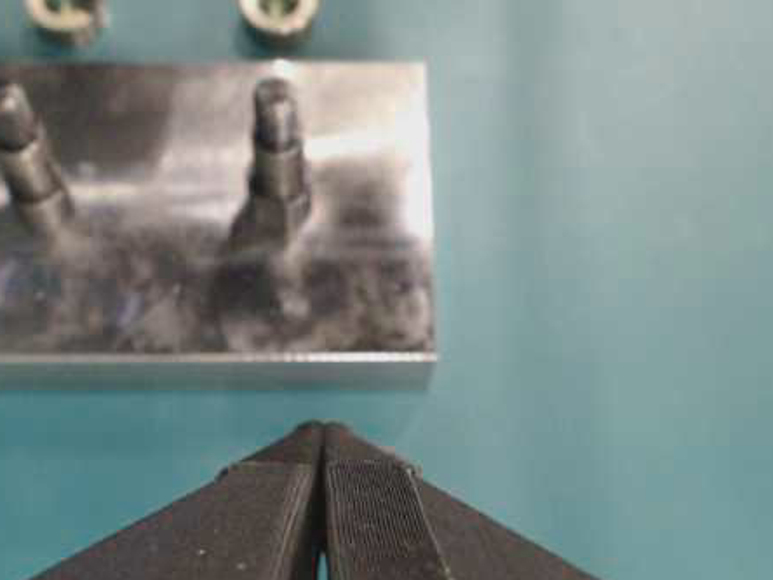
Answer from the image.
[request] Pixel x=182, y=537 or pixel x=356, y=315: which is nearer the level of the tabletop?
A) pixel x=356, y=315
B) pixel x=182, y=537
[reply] A)
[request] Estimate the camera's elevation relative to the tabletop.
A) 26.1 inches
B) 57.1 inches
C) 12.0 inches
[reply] C)
